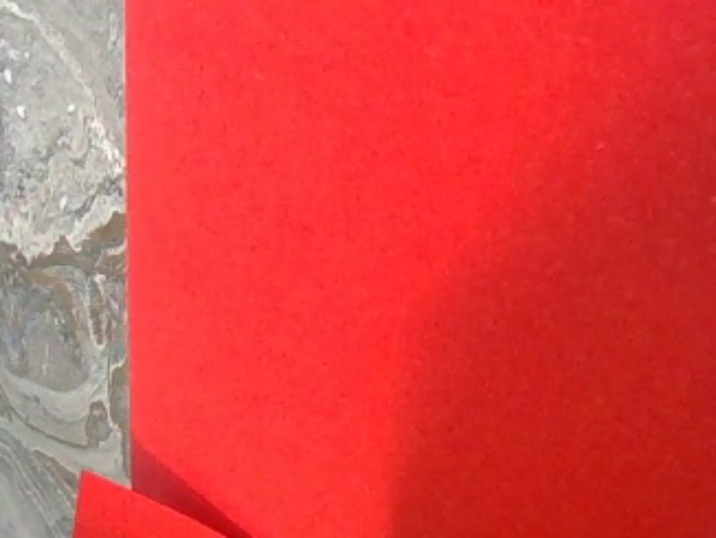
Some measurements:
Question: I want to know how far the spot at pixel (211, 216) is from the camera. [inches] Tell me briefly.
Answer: Relative to the camera, the spot at pixel (211, 216) sits at a depth of 4 in.

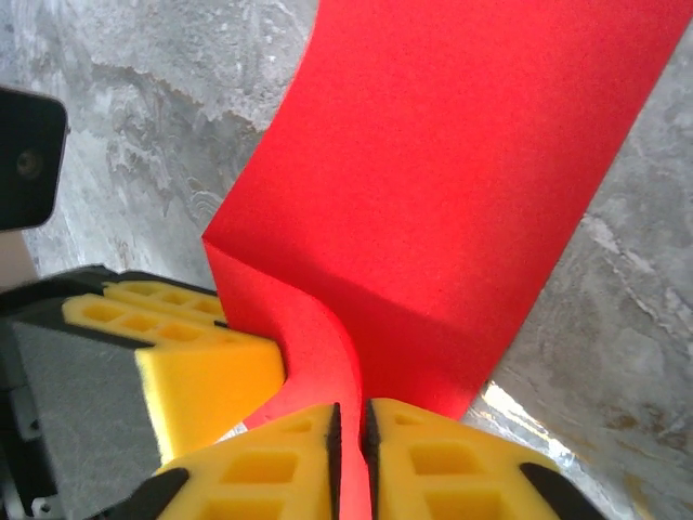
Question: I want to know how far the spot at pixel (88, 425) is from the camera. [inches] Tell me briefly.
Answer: Relative to the camera, the spot at pixel (88, 425) sits at a depth of 4 in.

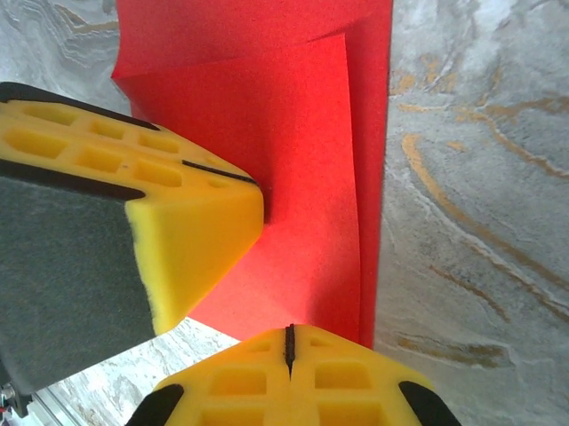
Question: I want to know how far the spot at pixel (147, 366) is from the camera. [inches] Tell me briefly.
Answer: Relative to the camera, the spot at pixel (147, 366) sits at a depth of 7 in.

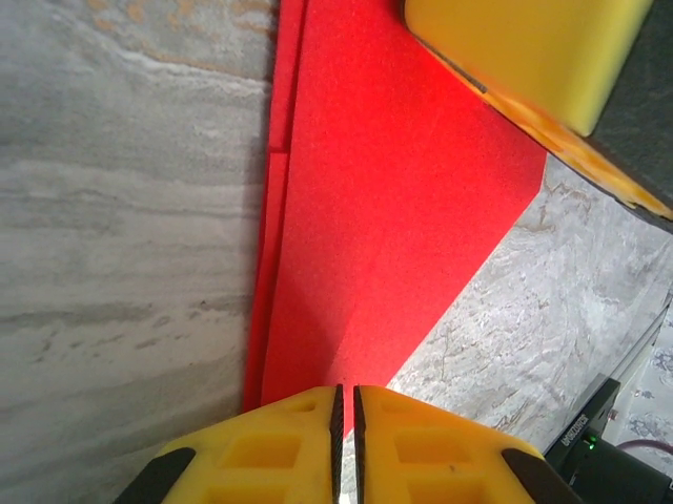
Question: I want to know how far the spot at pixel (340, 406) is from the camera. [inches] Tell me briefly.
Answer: Relative to the camera, the spot at pixel (340, 406) sits at a depth of 3 in.

